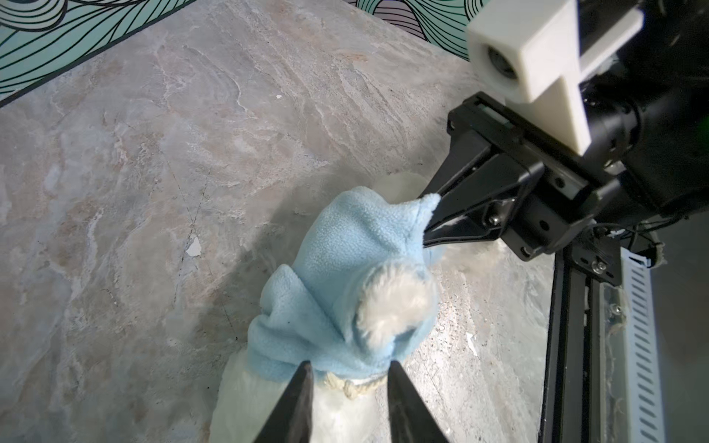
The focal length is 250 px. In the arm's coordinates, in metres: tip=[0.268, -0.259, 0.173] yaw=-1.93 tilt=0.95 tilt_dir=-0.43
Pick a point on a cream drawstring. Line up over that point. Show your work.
Cream drawstring: at (353, 390)
Going straight down, the gripper lands at: (339, 370)
Error right in the picture ≈ 0.009 m
Error up in the picture ≈ -0.009 m
Picture right, in the arm's axes = (cos(yaw), sin(yaw)) = (cos(-1.93), sin(-1.93)) = (-0.352, -0.936)
Picture up, in the arm's axes = (-sin(yaw), cos(yaw)) = (0.936, -0.352)
Move = error right × picture right + error up × picture up = 0.009 × (-0.352, -0.936) + (-0.009) × (0.936, -0.352) = (-0.012, -0.005) m
Goal = tip + move = (0.268, -0.259) + (-0.012, -0.005) = (0.256, -0.264) m
Length of the move = √((-0.012)² + (-0.005)²) = 0.013 m
Already lined up (within 0.02 m)? 0.013 < 0.02, so yes
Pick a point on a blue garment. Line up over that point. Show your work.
Blue garment: at (365, 233)
Going straight down, the gripper lands at: (339, 370)
Error right in the picture ≈ 0.015 m
Error up in the picture ≈ 0.069 m
Picture right, in the arm's axes = (cos(yaw), sin(yaw)) = (cos(-1.93), sin(-1.93)) = (-0.352, -0.936)
Picture up, in the arm's axes = (-sin(yaw), cos(yaw)) = (0.936, -0.352)
Move = error right × picture right + error up × picture up = 0.015 × (-0.352, -0.936) + 0.069 × (0.936, -0.352) = (0.059, -0.038) m
Goal = tip + move = (0.268, -0.259) + (0.059, -0.038) = (0.327, -0.297) m
Length of the move = √(0.059² + (-0.038)²) = 0.070 m
Already lined up (within 0.02 m)? 0.070 ≥ 0.02, so no
